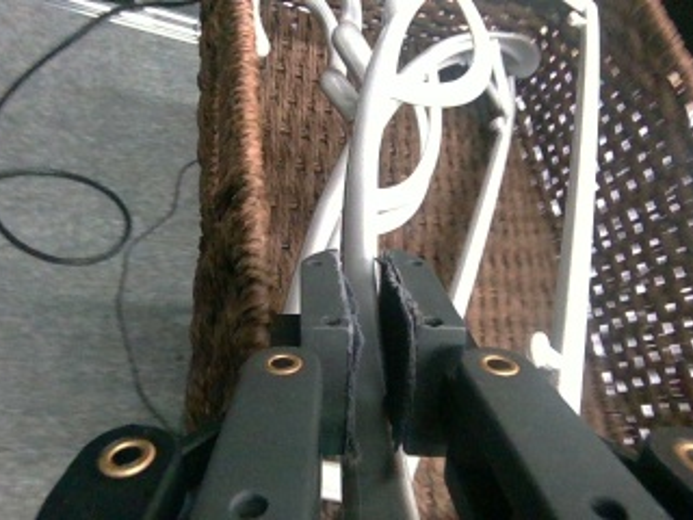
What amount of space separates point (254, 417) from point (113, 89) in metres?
1.145

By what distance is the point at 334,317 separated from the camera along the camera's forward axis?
0.083 metres

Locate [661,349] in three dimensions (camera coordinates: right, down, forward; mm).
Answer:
(181, 52, 280)

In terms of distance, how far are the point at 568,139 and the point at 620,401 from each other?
183mm

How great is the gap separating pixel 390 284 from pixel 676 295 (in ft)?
0.835

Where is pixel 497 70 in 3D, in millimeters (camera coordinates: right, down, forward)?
(104, -132, 333)

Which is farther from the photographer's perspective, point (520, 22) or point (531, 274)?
point (520, 22)

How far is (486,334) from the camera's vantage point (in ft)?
0.953

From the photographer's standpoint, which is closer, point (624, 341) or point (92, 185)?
point (624, 341)

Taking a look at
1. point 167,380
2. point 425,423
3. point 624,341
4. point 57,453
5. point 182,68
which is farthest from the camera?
point 182,68

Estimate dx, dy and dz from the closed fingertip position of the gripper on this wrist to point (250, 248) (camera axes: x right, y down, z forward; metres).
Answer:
(-0.028, -0.011, 0.003)

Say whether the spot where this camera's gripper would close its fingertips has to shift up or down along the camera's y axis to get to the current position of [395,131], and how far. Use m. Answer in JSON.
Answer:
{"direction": "up", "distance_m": 0.097}

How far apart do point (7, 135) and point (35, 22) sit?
0.312 meters

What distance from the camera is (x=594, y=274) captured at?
1.062ft

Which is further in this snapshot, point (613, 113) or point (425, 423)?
point (613, 113)

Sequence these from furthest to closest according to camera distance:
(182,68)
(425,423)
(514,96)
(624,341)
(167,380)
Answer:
1. (182,68)
2. (167,380)
3. (514,96)
4. (624,341)
5. (425,423)

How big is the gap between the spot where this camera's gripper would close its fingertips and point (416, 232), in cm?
19.0

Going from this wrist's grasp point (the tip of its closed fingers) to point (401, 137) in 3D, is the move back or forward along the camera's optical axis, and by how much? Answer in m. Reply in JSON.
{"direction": "forward", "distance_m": 0.215}

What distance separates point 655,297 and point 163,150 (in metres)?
0.951

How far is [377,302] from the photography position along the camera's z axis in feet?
0.344

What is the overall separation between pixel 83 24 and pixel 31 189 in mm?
455

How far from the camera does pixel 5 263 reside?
778mm

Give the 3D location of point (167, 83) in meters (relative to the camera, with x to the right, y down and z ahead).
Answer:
(-0.418, -0.412, 1.073)

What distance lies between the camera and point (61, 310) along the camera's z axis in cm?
78.5

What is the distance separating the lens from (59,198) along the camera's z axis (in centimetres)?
86.2

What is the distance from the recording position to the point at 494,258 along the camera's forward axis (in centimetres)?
31.8

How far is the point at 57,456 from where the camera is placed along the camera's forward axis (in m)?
0.700
